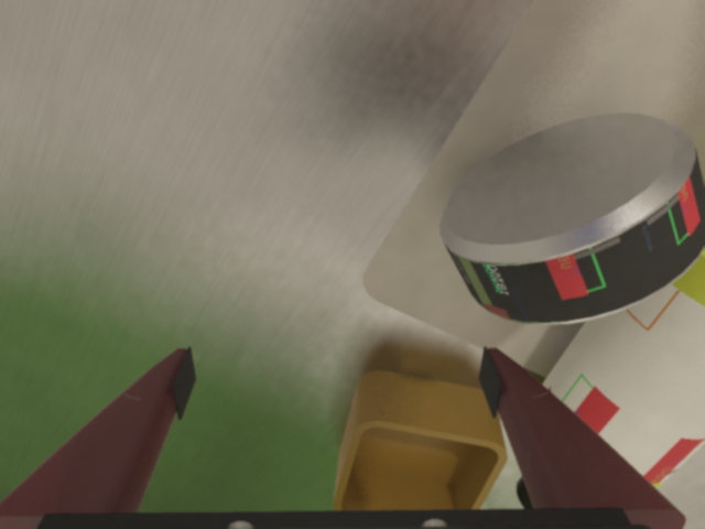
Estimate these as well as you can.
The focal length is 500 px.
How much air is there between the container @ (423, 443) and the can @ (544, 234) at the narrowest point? approx. 9.6 centimetres
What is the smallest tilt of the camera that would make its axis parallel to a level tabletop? approx. 57 degrees
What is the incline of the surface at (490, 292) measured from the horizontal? approx. 50 degrees
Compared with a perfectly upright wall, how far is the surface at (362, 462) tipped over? approx. 90 degrees
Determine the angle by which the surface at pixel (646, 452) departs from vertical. approx. 81 degrees
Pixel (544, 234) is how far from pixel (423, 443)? approx. 20.6 centimetres
